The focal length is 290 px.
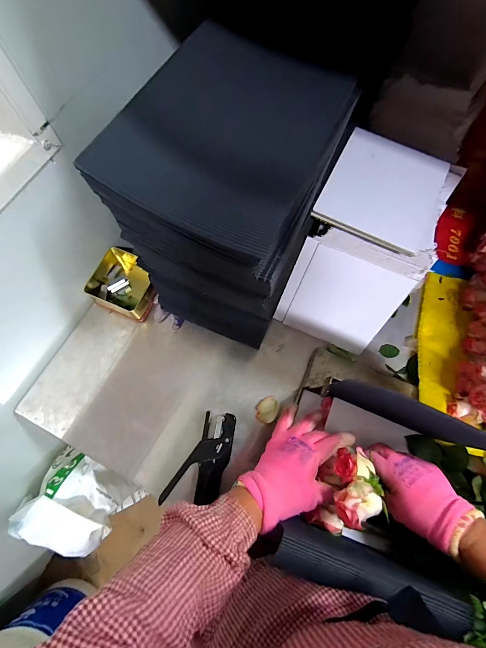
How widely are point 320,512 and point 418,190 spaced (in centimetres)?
49.6

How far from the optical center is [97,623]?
0.22 m

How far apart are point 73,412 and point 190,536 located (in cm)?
33.5

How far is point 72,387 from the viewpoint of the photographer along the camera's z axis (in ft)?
1.70

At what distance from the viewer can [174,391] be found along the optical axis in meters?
0.54

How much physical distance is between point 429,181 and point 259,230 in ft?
1.13

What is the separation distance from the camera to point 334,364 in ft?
1.76

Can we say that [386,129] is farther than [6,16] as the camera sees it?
Yes

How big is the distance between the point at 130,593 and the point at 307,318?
437mm

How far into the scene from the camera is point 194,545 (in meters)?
0.28

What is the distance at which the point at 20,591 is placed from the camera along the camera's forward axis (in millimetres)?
936

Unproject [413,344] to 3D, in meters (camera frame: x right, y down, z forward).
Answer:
(0.331, 0.041, 0.569)

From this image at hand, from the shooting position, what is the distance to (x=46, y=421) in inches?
19.92

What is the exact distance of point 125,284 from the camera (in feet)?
1.91

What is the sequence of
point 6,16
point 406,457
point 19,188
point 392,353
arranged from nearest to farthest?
point 6,16, point 19,188, point 406,457, point 392,353

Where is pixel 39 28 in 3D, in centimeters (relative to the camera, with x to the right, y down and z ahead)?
(-21.1, -30.7, 30.3)

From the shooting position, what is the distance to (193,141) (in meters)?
0.31

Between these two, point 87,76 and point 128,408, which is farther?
point 128,408

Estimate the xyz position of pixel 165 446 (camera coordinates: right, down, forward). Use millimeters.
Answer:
(-134, 213, 507)

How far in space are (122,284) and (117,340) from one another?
113 millimetres

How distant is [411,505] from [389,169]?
0.48m

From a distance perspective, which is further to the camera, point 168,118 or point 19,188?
point 19,188

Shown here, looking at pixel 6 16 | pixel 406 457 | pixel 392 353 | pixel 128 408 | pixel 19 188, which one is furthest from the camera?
pixel 392 353
